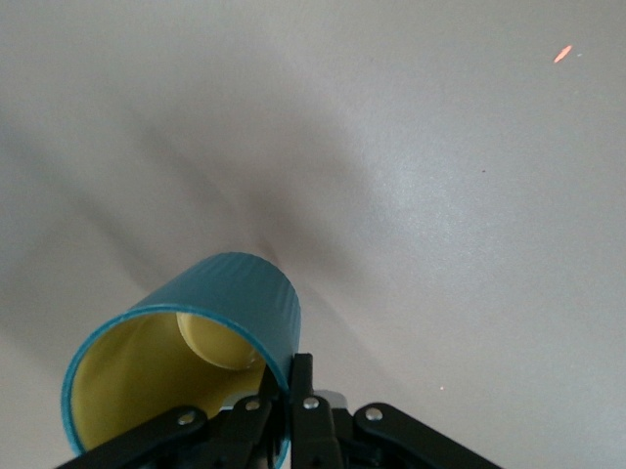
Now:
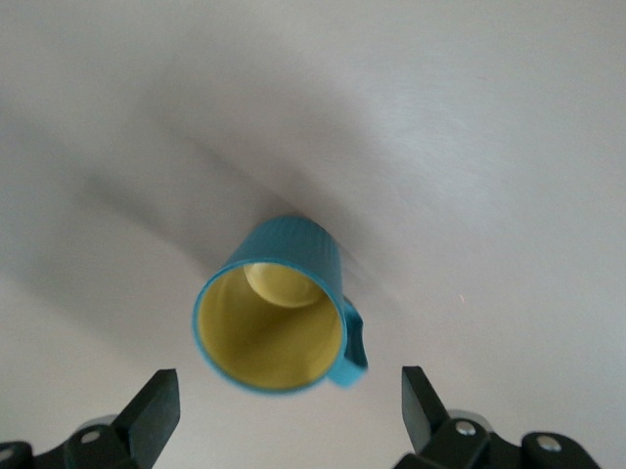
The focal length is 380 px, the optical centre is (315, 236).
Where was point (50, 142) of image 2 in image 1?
[28, 169]
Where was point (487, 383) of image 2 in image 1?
out of view
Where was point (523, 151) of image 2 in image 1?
[517, 249]
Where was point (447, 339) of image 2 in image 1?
hidden
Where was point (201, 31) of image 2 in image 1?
[208, 84]
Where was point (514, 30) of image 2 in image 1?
[519, 132]
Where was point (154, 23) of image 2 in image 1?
[160, 69]
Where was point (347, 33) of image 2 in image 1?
[356, 109]
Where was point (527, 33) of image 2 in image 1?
[531, 136]
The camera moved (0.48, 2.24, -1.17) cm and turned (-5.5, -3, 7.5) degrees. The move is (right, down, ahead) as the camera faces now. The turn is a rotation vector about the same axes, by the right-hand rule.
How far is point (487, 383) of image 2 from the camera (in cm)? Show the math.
In image 1: out of view, so can't triangulate
Depth by eye ≈ 29.7 cm
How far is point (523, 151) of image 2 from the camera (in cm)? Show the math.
In image 1: (517, 249)
Lens distortion: small
Corrected for the turn = (517, 249) rotated by (5.5, 3, -7.5) degrees = (542, 184)
Shift in y = 184 - 151 = 33 px
Pixels from centre = 184 - 236 = -52 px
Depth = (focal length · move down - pixels from centre · move ahead) / shift = (380 · 2.24 - (-52) · (-1.17)) / 33 = (851.2 - 60.84) / 33 = 790.36 / 33 = 24.0 cm
